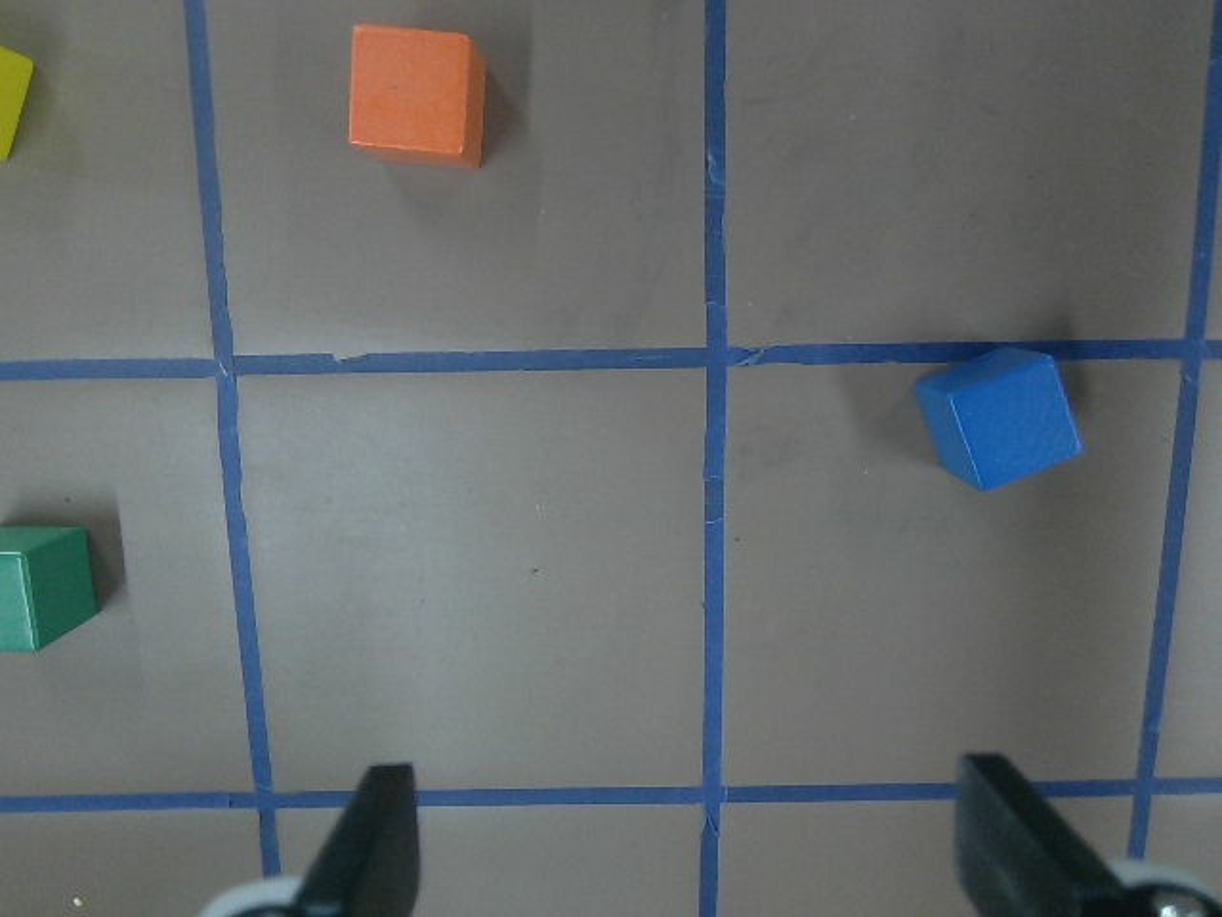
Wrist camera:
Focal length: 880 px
From the camera's view, does putting your hand on the right side of the blue block at pixel (999,419) and pushing move the blue block at pixel (999,419) toward the green block at pixel (48,600)?
A) yes
B) no
A
If the frame were rotated by two half-turns, where would the blue block at pixel (999,419) sit relative to the green block at pixel (48,600), left or right?
A) right
B) left
A
